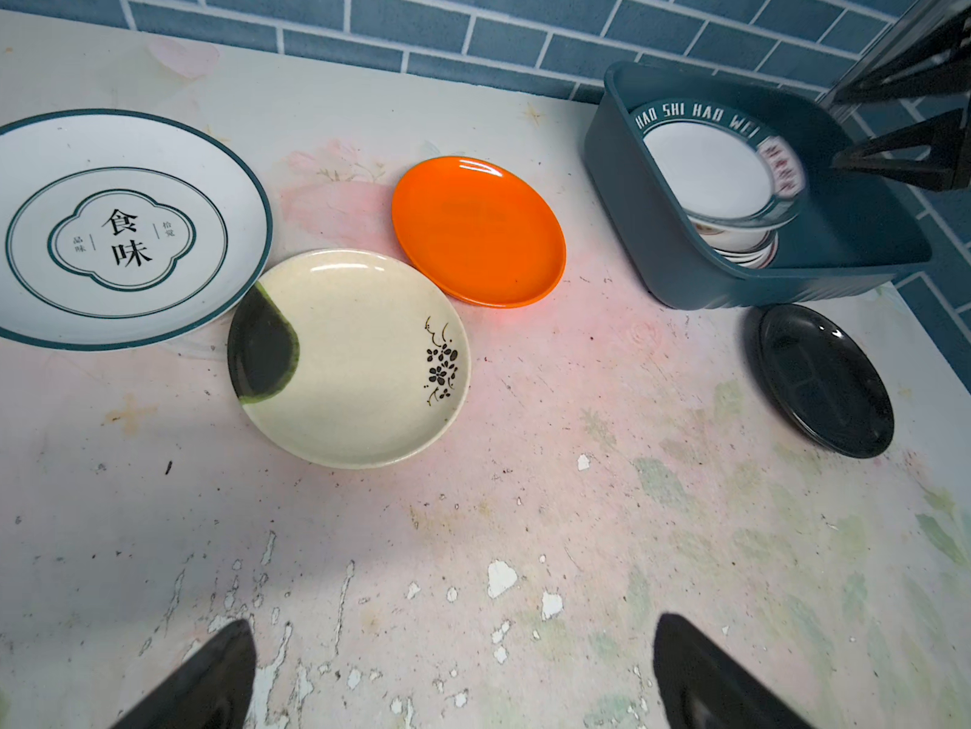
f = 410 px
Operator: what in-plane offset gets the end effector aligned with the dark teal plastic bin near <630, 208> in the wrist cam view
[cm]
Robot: 16.8 centimetres right, 6.5 centimetres up.
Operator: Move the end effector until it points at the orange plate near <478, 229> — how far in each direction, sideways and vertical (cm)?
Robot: 2.6 centimetres right, 5.1 centimetres up.
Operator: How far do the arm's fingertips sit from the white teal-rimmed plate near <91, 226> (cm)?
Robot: About 33.2 centimetres.
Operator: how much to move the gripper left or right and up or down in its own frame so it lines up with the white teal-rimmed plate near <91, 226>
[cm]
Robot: 23.4 centimetres left, 6.2 centimetres up.
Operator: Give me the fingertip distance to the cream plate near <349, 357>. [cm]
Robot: About 21.2 centimetres.
